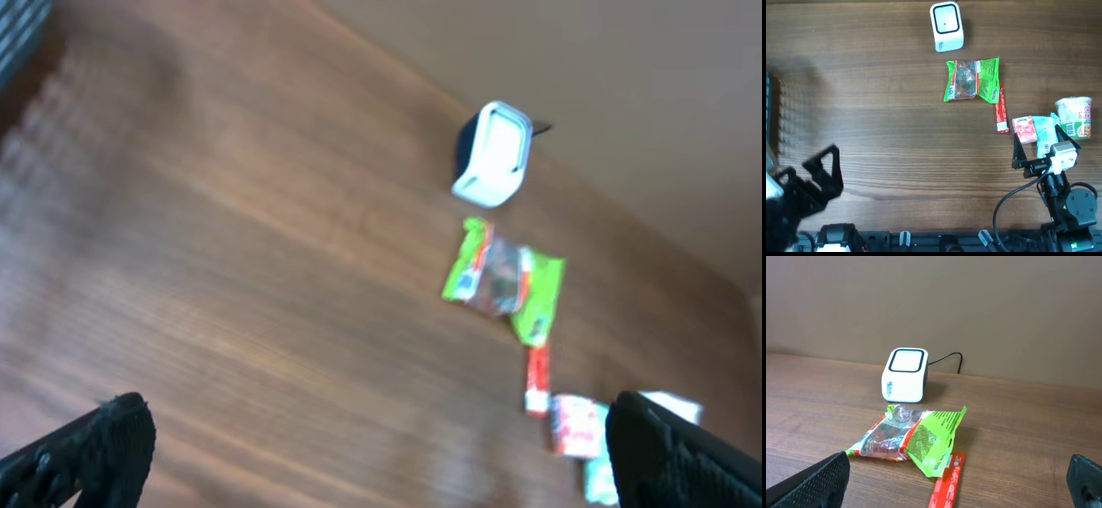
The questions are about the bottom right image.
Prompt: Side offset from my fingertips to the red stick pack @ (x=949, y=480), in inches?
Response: Left 0.5 in.

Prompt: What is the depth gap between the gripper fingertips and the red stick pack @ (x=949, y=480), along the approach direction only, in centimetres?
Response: 15.4 cm.

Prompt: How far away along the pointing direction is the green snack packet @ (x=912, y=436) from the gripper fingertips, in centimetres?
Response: 19.5 cm.

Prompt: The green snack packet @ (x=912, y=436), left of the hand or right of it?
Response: Left.

